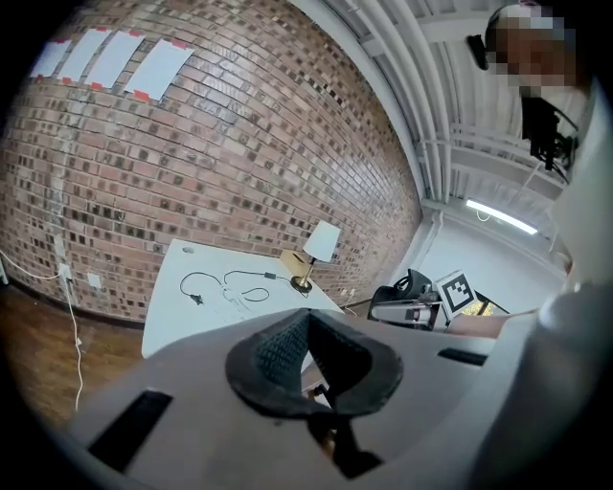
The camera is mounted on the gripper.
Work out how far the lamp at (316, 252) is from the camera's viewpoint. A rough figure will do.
69 cm
